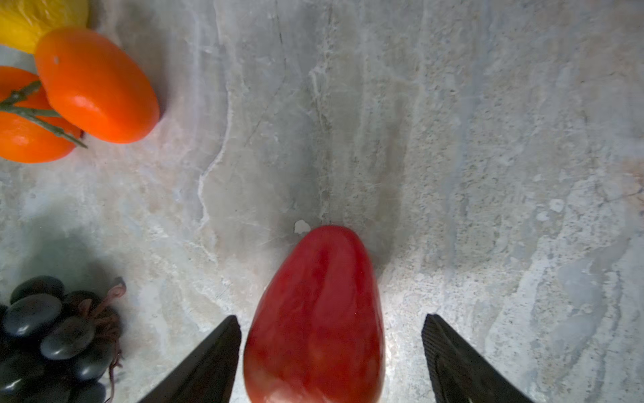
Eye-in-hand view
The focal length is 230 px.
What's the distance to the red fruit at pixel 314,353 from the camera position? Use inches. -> about 3.1 inches
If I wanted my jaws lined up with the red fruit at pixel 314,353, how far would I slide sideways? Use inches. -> left 0.2 inches
